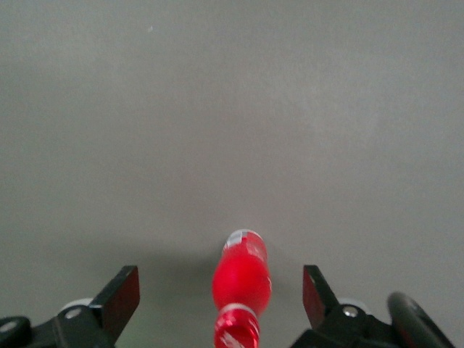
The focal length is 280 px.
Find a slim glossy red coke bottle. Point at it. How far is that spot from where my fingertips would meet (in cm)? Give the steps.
Where the fingertips would meet: at (217, 270), depth ≈ 15.5 cm
Slim glossy red coke bottle: at (241, 279), depth ≈ 20.6 cm
Ahead = object depth − fingertip depth = 20.6 − 15.5 = 5.1 cm
Right of the fingertips ≈ 1.4 cm
Down from the fingertips ≈ 2.4 cm
Total distance = √(ahead² + right² + down²) = √(5.1² + 1.4² + 2.4²) = 5.8 cm
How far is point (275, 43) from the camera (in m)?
0.34
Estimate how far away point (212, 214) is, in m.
0.35
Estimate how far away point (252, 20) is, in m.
0.34
